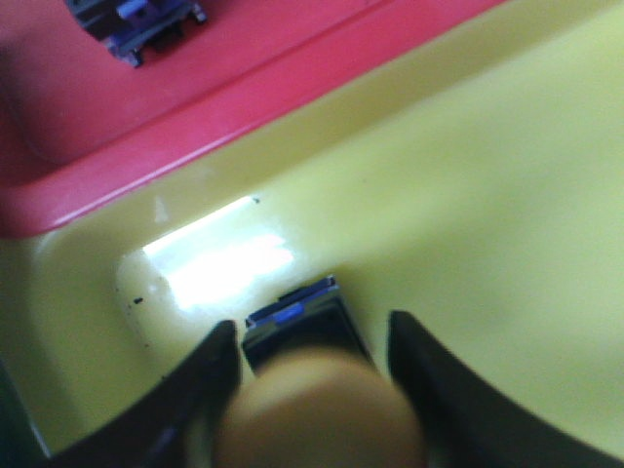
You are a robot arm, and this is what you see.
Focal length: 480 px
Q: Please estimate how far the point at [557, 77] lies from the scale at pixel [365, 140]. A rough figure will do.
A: The camera can't see the scale from here.
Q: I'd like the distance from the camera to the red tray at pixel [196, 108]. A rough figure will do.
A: 133 mm or so.
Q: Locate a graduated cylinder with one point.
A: No graduated cylinder in view, so I can't say.
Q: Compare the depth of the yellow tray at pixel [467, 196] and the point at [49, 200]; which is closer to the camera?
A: Pretty sure it's the point at [49, 200].
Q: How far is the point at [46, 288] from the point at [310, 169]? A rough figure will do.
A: I'd say 86 mm.
